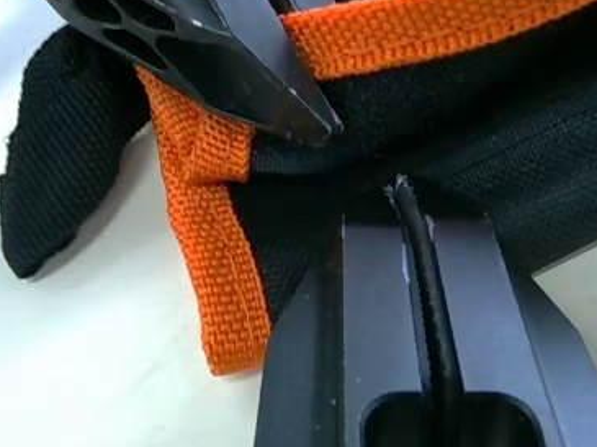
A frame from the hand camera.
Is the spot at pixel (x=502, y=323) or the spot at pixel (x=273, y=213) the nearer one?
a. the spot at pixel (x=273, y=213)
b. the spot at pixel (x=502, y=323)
b
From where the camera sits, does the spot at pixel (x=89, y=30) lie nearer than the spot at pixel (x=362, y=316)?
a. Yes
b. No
b
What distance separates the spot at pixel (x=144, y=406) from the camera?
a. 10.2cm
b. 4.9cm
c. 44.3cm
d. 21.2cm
a
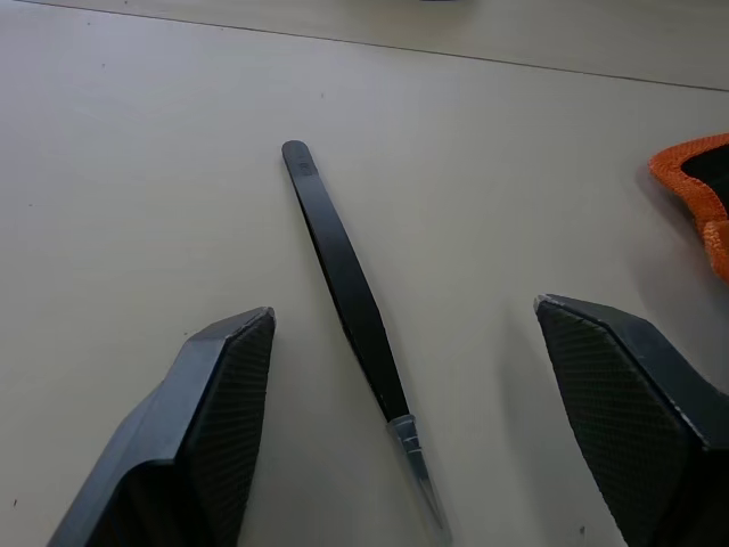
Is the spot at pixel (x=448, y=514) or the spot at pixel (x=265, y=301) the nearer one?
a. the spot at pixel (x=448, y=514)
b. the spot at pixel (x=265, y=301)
a
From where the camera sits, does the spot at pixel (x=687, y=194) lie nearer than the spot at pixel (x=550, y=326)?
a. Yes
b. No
b
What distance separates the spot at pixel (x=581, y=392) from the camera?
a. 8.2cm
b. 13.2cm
a
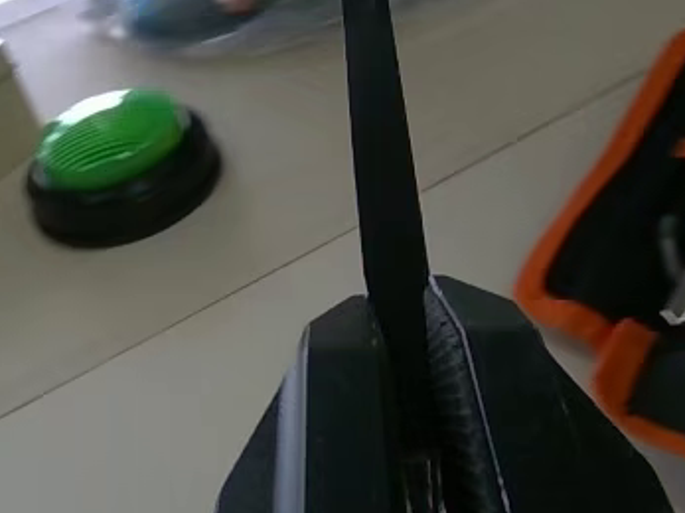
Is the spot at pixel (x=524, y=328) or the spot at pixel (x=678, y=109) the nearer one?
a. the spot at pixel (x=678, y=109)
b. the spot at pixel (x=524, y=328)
b
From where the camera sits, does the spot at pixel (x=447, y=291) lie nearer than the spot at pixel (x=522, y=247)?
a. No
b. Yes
b
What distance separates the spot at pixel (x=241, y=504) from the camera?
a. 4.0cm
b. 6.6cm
b
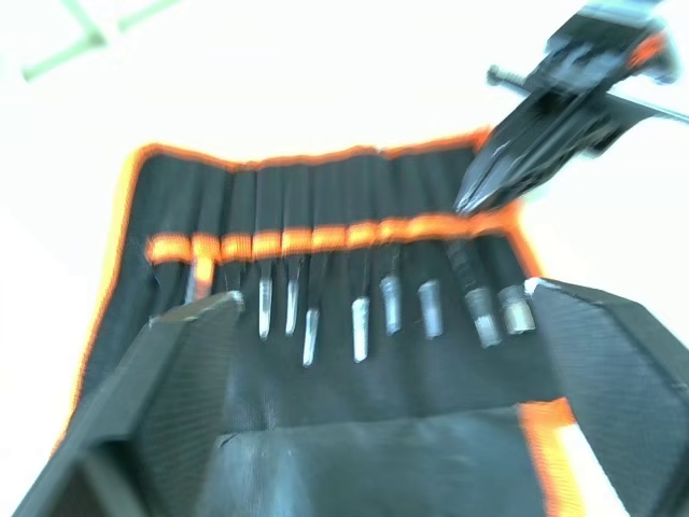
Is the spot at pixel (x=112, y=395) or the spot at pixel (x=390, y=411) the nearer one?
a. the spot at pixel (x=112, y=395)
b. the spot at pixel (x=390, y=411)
a
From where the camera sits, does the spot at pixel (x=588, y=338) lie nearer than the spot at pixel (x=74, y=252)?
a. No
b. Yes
b
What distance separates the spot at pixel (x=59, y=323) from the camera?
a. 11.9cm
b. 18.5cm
b
